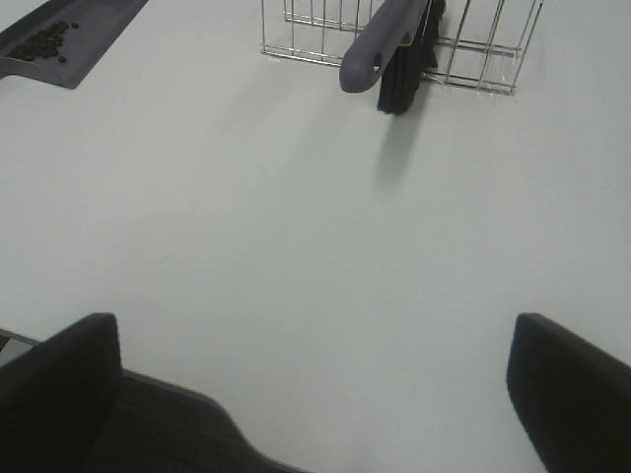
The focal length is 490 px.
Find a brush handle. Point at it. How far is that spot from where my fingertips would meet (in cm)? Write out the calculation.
Where the fingertips would meet: at (316, 347), depth ≈ 12.0 cm
Brush handle: at (392, 25), depth ≈ 40.4 cm
Forward = object depth - fingertip depth = 40.4 - 12.0 = 28.4 cm
Right of the fingertips ≈ 6.2 cm
Down from the fingertips ≈ -19.0 cm
Total distance = √(forward² + right² + down²) = √(28.4² + 6.2² + (-19.0)²) = 34.7 cm
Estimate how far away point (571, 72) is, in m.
0.586
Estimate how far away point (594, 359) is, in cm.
9.4
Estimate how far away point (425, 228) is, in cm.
44.1
